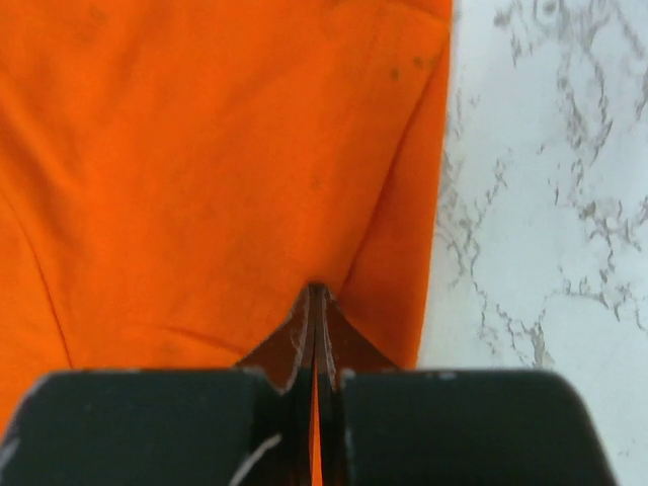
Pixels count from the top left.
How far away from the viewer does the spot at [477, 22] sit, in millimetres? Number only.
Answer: 142
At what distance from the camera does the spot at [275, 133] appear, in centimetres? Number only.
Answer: 14.7
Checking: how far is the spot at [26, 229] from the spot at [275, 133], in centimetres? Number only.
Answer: 10.6
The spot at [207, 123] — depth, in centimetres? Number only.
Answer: 14.7
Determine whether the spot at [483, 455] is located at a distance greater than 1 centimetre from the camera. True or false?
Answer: True.
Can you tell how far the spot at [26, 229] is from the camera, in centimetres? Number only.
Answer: 15.4
